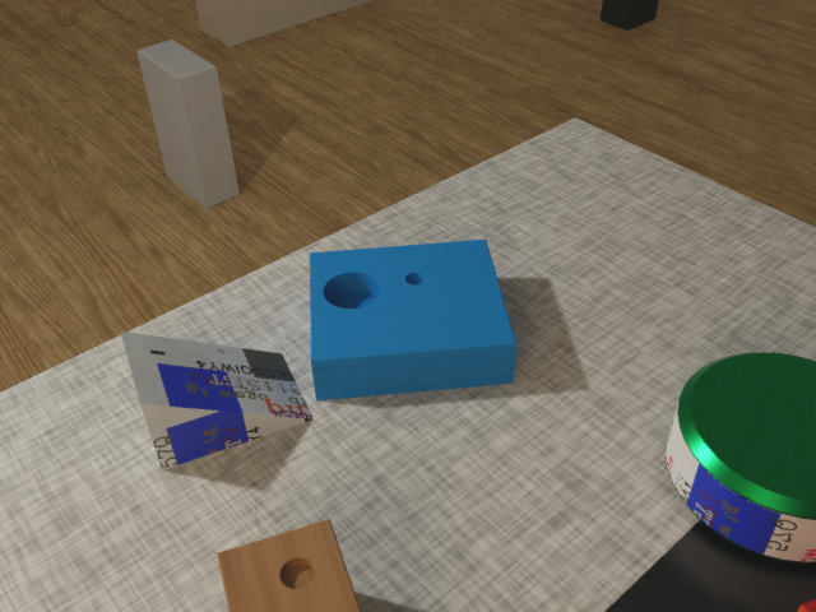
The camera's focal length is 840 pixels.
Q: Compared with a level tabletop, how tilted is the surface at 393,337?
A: 0 degrees
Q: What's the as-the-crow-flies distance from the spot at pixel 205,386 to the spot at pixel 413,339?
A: 9 centimeters
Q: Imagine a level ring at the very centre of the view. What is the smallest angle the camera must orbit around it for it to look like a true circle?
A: 50 degrees
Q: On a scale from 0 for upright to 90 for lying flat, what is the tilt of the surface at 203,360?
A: 59 degrees
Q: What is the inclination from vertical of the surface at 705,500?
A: 0 degrees
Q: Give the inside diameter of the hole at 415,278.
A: 1 centimeter
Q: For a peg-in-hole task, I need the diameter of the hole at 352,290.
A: 3 centimeters
